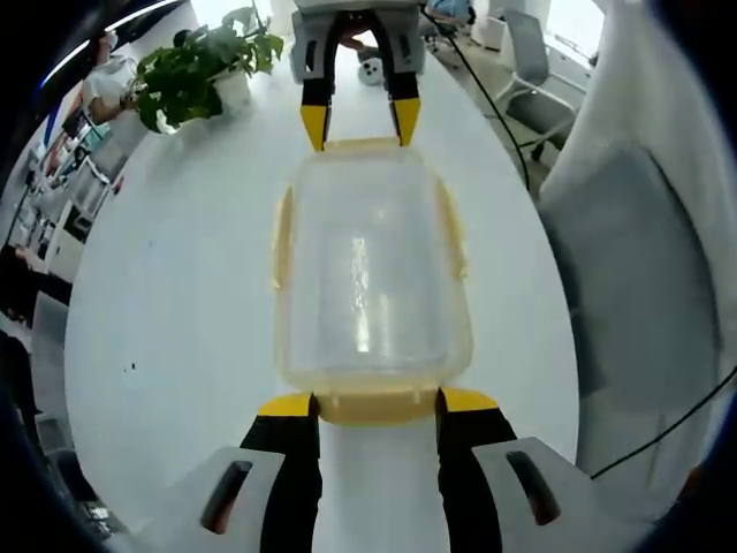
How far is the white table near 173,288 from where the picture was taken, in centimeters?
25.6 centimeters

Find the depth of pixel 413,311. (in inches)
7.3 inches

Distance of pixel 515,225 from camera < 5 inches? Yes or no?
no

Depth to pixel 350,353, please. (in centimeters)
17.4 centimeters

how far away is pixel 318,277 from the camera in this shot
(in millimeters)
196 millimeters

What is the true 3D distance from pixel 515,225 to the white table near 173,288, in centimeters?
45.8 centimeters

